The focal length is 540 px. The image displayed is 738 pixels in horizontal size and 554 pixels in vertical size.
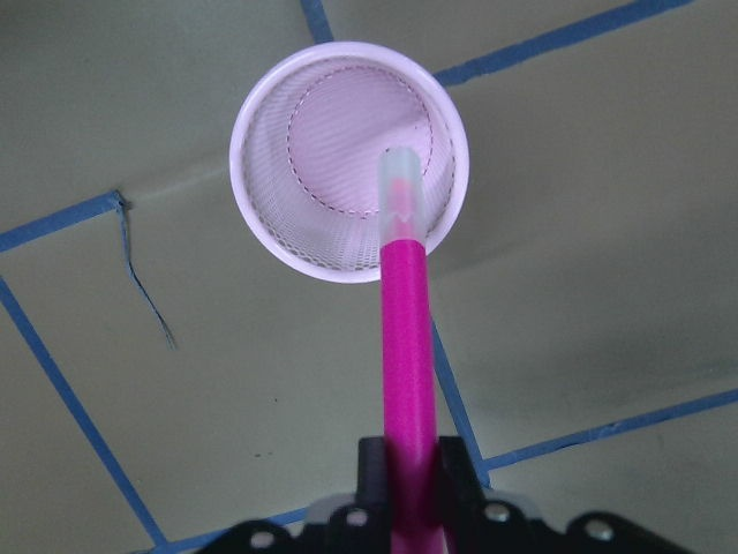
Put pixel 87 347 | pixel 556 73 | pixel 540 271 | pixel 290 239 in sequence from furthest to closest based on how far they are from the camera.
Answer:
pixel 87 347, pixel 540 271, pixel 556 73, pixel 290 239

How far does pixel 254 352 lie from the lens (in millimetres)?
339

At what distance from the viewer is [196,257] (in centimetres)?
31.9

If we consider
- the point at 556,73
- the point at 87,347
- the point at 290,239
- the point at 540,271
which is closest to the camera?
the point at 290,239

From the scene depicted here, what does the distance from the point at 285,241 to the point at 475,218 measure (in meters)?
0.130

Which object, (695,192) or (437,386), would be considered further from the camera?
(437,386)

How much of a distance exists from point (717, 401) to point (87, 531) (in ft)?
1.469

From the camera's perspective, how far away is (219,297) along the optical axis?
0.327m

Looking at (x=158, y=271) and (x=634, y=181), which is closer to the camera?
(x=634, y=181)

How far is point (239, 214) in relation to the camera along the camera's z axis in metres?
0.309

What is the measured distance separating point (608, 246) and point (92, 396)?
0.337 m

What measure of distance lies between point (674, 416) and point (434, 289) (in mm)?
181

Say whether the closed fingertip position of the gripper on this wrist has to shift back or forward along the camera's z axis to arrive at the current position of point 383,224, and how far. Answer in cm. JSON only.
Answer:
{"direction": "forward", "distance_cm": 1.9}

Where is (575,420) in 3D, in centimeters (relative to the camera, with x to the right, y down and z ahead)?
(13.3, 9.4, 35.0)

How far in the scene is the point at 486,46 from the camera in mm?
275

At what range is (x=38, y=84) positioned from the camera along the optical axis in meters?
0.288

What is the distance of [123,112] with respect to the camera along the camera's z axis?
292 millimetres

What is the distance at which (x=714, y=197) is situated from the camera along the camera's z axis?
0.298 m

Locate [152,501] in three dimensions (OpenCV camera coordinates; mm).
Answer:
(-156, 160, 382)

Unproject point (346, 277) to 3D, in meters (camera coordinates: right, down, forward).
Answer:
(-0.010, 0.000, 0.216)

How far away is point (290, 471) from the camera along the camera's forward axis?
1.213 feet

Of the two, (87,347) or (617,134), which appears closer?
(617,134)

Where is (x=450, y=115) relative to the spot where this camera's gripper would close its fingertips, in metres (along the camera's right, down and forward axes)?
(0.016, -0.115, 0.032)

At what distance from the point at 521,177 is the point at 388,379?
18.0 cm

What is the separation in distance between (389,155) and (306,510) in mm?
288

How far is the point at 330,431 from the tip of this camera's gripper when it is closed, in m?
0.206

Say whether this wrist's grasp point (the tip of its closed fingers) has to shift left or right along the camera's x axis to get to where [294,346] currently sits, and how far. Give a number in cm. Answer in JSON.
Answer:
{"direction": "left", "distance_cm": 6.0}
